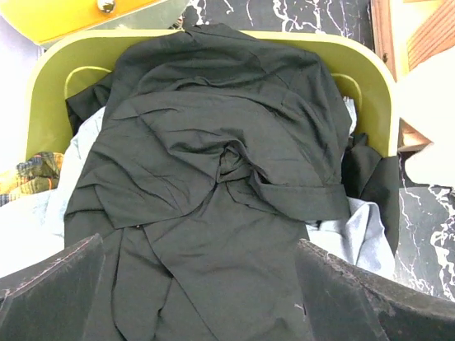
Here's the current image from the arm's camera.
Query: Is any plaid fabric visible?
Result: Yes, there is a piece of plaid fabric at the left.
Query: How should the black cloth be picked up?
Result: Pinch a raised fold and lift gently.
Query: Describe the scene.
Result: A yellow-green basket holds a pile of cloth, with a large crumpled black garment on top and paler fabric beneath it. The surface around it is dark with white marbled veins. Two dark gripper jaws reach in from the bottom corners.
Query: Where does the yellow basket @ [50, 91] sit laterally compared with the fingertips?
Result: 16.8 centimetres left
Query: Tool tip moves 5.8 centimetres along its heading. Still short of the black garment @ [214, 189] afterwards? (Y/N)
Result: Y
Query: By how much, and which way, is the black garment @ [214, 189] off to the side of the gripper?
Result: 1.5 centimetres right
